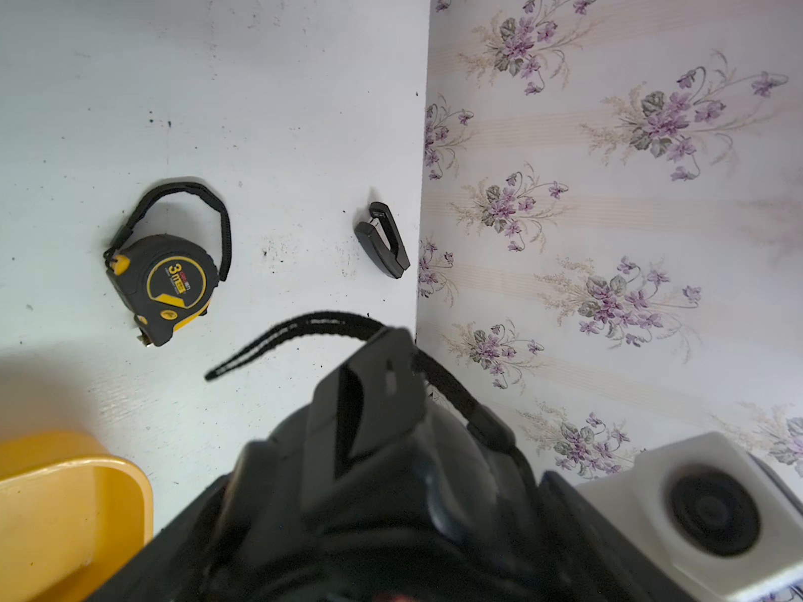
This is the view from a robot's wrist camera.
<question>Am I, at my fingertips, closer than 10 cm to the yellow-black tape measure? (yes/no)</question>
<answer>No</answer>
